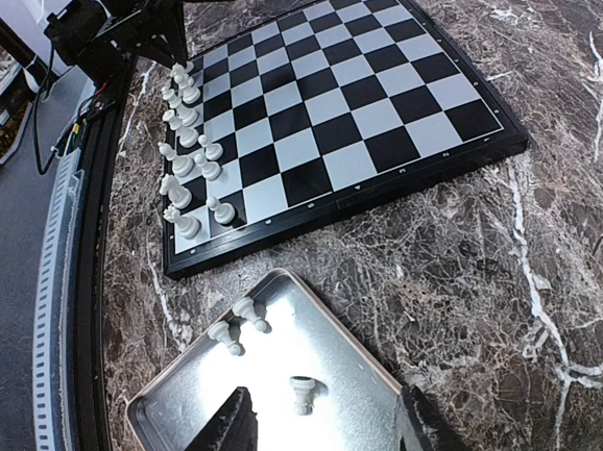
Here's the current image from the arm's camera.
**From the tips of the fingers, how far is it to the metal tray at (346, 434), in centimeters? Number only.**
11.4

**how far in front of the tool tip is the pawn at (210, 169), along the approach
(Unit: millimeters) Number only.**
203

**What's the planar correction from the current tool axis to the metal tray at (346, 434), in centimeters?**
right: 1.3, down: 10.2

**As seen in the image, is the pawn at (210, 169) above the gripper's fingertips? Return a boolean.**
true

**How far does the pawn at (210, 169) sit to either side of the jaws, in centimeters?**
left: 9.2

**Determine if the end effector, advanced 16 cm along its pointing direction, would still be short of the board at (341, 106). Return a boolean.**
true

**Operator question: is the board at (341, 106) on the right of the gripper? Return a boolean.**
true

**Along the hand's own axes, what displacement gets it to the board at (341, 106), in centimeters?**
right: 1.2, up: 5.3, forward: 22.1

